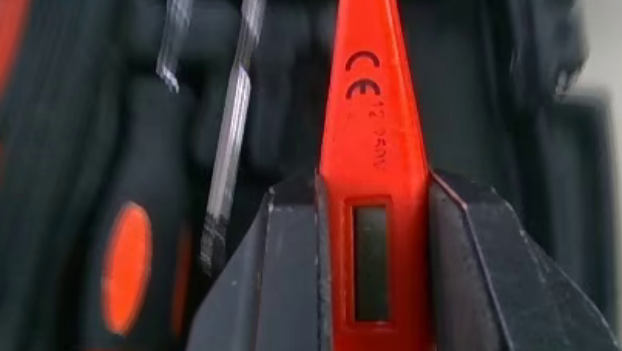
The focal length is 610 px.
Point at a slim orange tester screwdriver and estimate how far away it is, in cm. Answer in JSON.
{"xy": [371, 173], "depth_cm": 8.8}
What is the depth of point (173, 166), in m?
0.16
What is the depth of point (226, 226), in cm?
15.9
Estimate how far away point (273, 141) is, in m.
0.17
